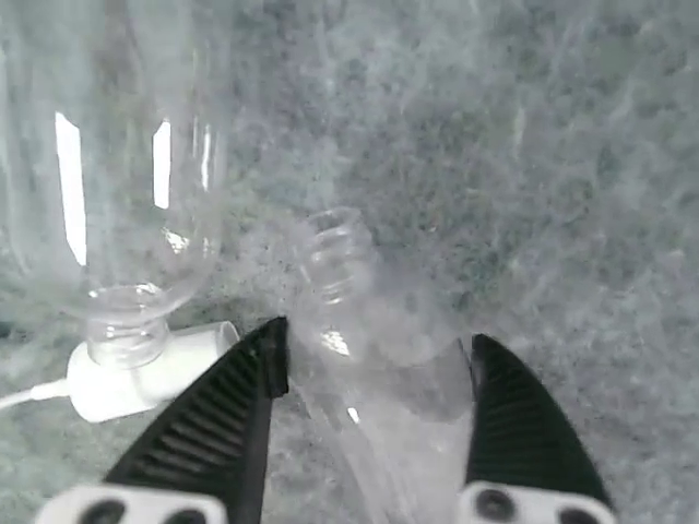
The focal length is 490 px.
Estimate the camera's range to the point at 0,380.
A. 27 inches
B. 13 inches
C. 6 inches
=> C
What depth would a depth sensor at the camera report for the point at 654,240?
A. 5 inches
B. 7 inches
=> A
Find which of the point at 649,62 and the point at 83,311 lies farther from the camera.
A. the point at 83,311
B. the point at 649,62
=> A
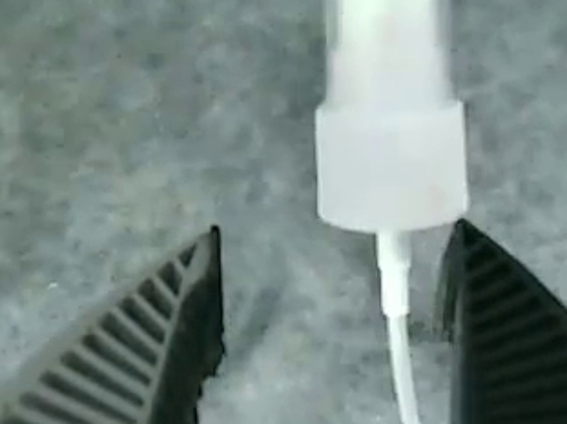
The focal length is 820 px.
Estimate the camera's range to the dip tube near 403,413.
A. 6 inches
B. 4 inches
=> A
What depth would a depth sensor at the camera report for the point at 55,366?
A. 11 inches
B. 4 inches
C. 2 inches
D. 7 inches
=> B
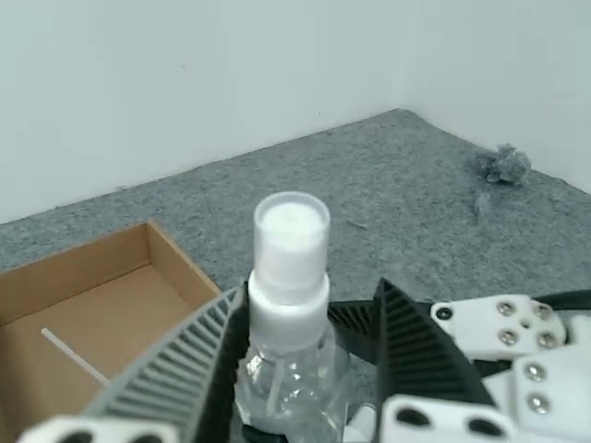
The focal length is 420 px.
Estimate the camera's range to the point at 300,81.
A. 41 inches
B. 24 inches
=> B
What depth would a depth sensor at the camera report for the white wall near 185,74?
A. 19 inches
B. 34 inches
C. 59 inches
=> A
